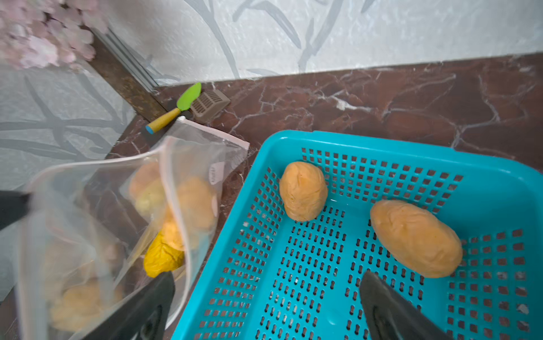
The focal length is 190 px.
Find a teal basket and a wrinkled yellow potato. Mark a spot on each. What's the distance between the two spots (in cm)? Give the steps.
Teal basket: pixel (278, 284), depth ~ 27.2 cm
Wrinkled yellow potato: pixel (419, 240), depth ~ 19.4 cm
Offset across the image ~ 16.2 cm
Depth offset = 27.2 - 19.4 = 7.8 cm
Total distance = sqrt(offset across the image**2 + depth offset**2) = sqrt(16.2**2 + 7.8**2) = 18.0 cm
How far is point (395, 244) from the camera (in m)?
0.209
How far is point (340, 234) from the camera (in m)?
0.274
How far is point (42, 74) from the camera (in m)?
0.507
